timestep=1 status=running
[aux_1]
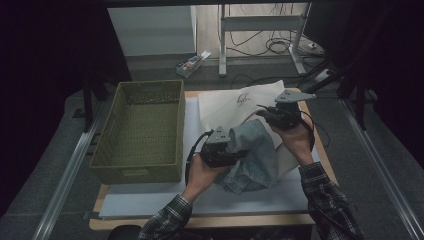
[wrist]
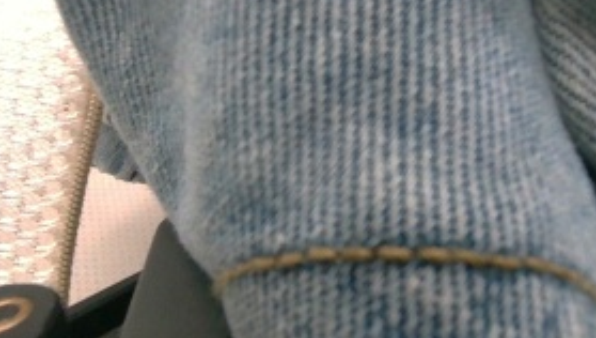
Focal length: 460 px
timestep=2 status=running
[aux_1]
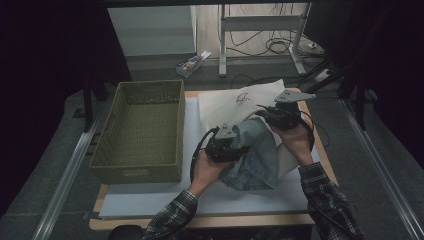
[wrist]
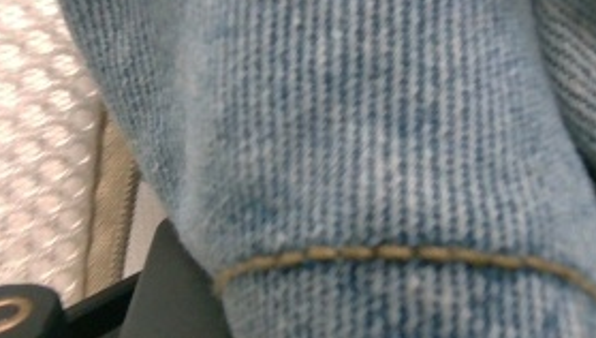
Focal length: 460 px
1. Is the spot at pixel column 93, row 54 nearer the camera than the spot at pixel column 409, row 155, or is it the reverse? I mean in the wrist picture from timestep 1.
spot at pixel column 409, row 155
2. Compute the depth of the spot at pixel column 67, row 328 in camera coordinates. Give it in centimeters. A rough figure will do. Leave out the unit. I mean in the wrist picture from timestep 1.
7
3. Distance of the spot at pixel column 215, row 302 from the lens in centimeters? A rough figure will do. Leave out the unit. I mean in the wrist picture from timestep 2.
7
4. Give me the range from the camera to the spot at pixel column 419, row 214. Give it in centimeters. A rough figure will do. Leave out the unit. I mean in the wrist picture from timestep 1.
5
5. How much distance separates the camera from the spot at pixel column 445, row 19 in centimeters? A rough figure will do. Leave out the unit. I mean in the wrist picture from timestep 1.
5
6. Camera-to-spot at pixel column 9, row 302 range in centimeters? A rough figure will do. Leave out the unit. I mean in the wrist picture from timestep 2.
7
